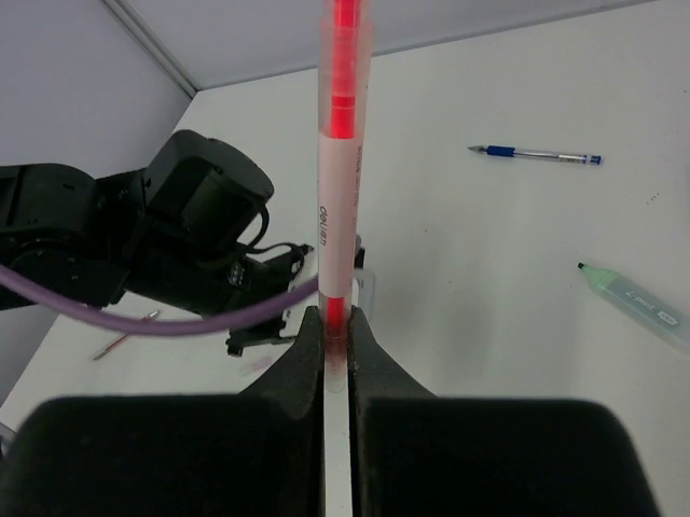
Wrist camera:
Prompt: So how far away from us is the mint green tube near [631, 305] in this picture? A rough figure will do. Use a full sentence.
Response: The range from the camera to the mint green tube near [631, 305] is 328 mm.

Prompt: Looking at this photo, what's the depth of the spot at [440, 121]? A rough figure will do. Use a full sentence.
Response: The spot at [440, 121] appears at a camera distance of 539 mm.

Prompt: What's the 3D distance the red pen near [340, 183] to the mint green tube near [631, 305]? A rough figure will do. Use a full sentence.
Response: The distance of the red pen near [340, 183] from the mint green tube near [631, 305] is about 331 mm.

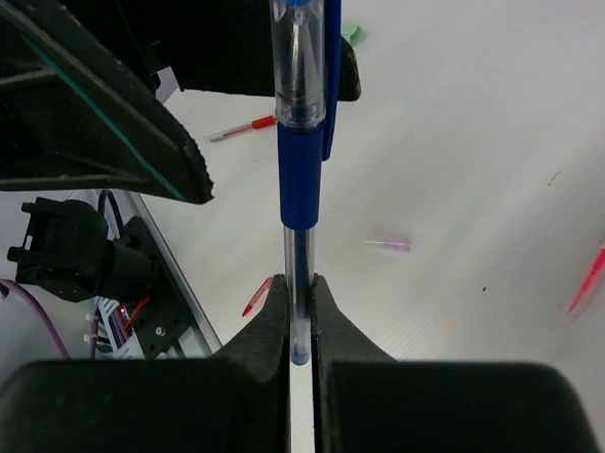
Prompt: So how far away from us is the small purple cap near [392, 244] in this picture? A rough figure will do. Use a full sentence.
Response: The range from the camera to the small purple cap near [392, 244] is 342 mm.

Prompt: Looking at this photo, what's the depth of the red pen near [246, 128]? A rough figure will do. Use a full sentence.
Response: The red pen near [246, 128] appears at a camera distance of 501 mm.

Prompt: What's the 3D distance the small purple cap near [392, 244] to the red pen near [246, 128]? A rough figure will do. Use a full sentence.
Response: The distance of the small purple cap near [392, 244] from the red pen near [246, 128] is about 256 mm.

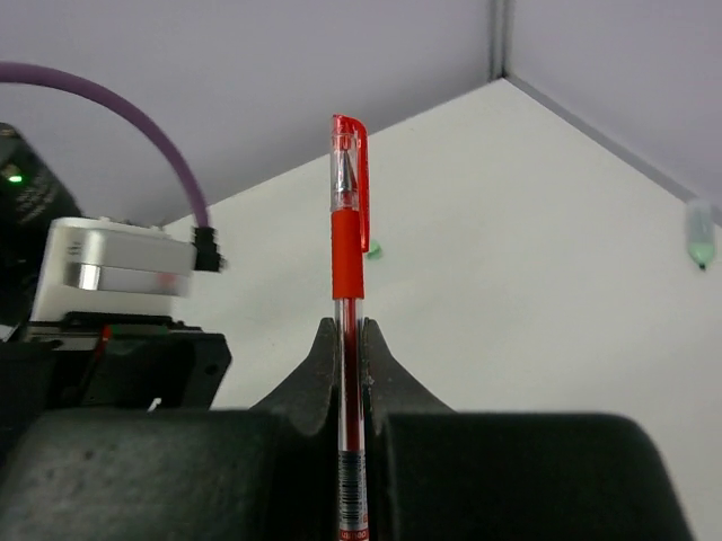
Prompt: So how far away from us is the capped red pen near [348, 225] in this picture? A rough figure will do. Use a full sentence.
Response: The range from the camera to the capped red pen near [348, 225] is 138 mm.

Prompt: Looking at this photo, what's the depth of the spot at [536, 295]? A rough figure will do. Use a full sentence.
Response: The spot at [536, 295] appears at a camera distance of 503 mm.

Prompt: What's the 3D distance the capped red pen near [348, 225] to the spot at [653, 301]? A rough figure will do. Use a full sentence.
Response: The distance of the capped red pen near [348, 225] from the spot at [653, 301] is about 463 mm.

